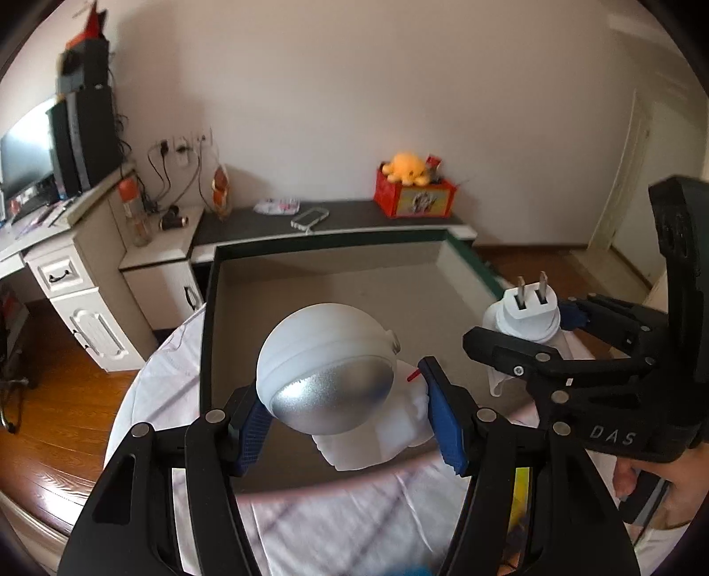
| z offset the spot at pixel (x=456, y=221) from the spot at pixel (x=285, y=247) | 91.3 cm |
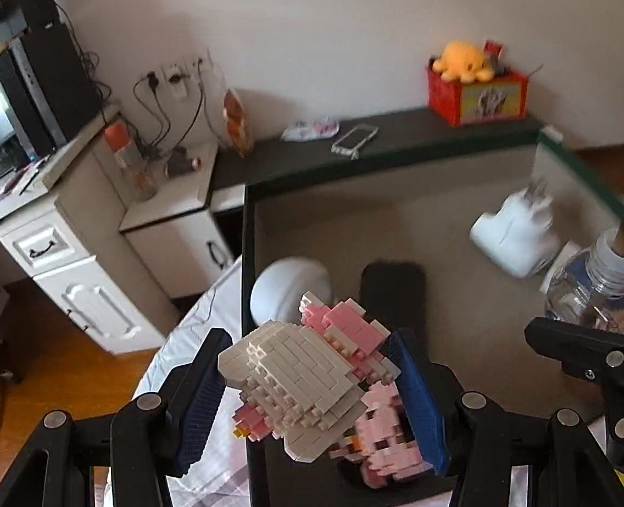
| z offset the spot at pixel (x=174, y=485) from the spot at pixel (x=576, y=369) | 6.5 cm |
